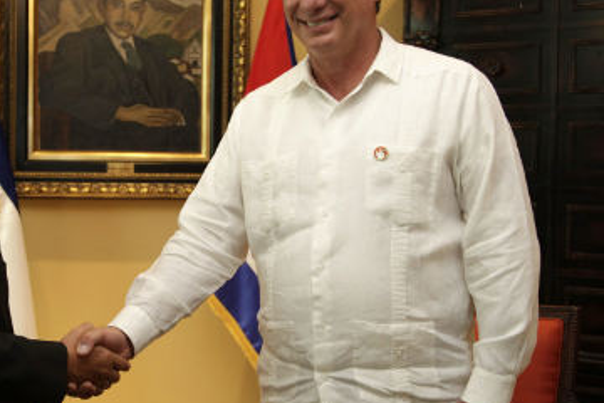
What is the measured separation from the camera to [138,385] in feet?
14.5

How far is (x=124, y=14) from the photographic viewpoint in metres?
4.28

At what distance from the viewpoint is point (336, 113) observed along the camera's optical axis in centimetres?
210

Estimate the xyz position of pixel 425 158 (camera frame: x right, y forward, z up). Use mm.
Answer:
(245, 2009, 86)

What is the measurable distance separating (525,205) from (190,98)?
8.44 feet

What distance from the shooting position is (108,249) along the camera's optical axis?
4.34m

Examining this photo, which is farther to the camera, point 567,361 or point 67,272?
point 67,272

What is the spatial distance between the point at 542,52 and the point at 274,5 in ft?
3.53

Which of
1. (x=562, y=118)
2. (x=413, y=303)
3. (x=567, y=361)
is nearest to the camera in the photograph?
(x=413, y=303)

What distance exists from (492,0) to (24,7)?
76.5 inches

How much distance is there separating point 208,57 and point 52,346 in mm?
2669

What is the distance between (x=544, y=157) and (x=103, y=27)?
1.92 metres

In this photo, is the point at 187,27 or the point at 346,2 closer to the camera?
the point at 346,2

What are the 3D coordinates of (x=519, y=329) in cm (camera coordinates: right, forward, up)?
(42, 197, -25)

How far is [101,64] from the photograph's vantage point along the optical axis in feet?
14.0

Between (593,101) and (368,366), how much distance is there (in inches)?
87.1

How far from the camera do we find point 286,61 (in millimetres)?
4031

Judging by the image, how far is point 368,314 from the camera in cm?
200

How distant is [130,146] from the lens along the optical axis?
4.31 m

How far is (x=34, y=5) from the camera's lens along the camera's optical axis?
13.7ft

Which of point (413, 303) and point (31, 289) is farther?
point (31, 289)

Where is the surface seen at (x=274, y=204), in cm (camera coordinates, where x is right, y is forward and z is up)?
(-6, 212, -1)

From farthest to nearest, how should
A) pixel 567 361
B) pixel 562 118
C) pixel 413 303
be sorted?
pixel 562 118, pixel 567 361, pixel 413 303
